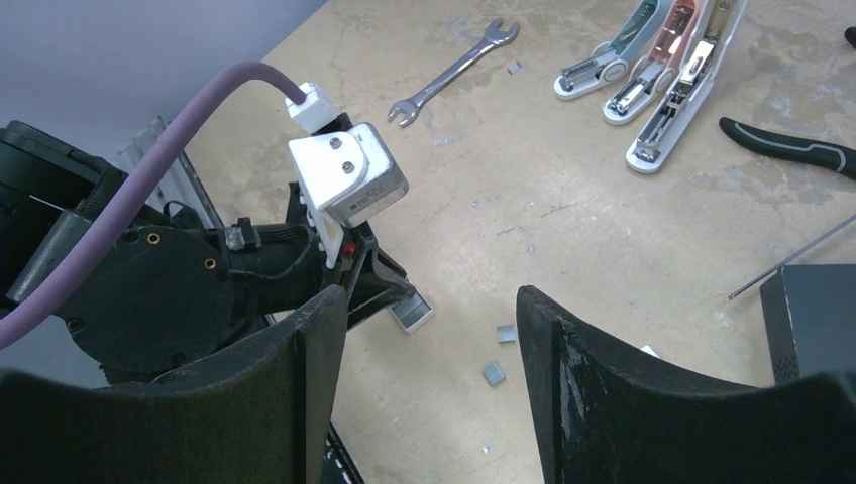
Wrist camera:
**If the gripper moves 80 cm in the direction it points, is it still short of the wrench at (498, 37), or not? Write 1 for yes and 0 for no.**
0

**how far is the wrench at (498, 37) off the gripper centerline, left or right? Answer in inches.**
From here, 2.7 in right.

